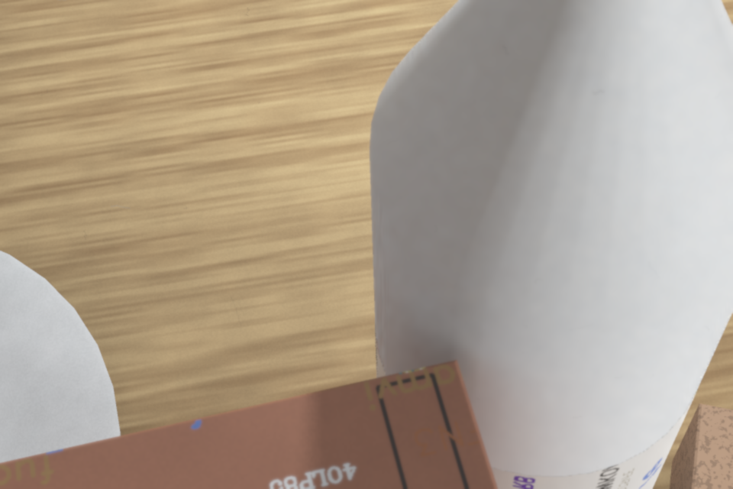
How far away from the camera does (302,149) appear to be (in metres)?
0.555

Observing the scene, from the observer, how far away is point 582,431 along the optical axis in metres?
0.279

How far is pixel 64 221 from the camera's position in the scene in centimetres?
53.5

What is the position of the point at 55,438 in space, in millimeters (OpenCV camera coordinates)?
(-119, 74, 465)

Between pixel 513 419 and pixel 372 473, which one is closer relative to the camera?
pixel 372 473

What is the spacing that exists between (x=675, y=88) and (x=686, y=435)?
0.254 m

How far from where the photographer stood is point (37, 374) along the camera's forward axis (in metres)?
0.481

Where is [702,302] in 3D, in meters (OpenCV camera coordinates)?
(0.067, 0.012, 0.242)

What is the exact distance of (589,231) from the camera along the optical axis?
22.7 cm

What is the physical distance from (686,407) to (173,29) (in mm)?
370

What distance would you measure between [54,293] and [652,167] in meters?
0.327

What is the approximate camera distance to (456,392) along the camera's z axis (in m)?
0.253

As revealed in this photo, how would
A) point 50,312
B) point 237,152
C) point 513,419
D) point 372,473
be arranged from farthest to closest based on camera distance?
1. point 237,152
2. point 50,312
3. point 513,419
4. point 372,473

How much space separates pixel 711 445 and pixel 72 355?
244 mm

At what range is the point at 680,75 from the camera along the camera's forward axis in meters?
0.215

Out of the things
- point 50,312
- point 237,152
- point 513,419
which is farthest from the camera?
point 237,152

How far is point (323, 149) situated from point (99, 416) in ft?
0.537

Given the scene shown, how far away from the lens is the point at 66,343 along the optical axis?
0.482 metres

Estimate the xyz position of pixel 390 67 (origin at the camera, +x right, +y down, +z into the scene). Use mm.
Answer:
(12, -85, 581)

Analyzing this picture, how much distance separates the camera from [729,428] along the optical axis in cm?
41.8

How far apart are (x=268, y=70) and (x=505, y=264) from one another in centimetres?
36.5

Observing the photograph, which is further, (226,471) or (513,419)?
(513,419)
